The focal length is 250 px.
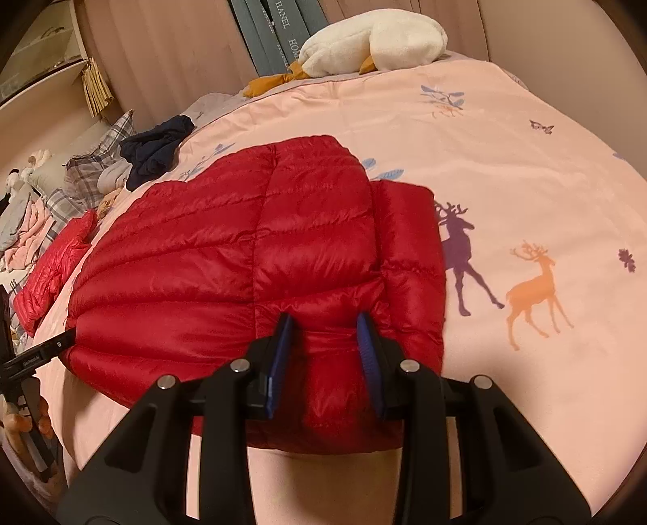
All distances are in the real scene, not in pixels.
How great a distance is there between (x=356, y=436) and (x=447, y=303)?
9.5cm

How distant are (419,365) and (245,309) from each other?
0.091m

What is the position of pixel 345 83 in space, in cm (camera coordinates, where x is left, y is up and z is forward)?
(-5.8, 45.7, 54.1)

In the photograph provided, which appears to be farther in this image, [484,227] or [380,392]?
[484,227]

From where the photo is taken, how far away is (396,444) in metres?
0.087

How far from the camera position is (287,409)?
9.4 cm

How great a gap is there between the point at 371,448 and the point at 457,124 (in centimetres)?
41.0

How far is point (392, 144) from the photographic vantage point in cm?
30.9

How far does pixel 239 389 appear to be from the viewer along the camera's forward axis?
0.223ft

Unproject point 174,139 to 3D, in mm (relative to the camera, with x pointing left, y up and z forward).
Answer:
(507, 398, 667)

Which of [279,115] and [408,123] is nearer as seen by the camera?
[408,123]

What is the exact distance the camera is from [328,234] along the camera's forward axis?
13.4 centimetres

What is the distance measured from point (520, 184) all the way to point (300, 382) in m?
0.261

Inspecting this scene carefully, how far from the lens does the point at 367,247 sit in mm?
127

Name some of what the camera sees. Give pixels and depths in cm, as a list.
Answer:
- plush goose (372,45): 49.2 cm

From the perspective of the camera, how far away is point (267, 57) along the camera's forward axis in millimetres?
1028

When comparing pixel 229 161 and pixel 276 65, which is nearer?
pixel 229 161

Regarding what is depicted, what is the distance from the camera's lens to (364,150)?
1.044 ft
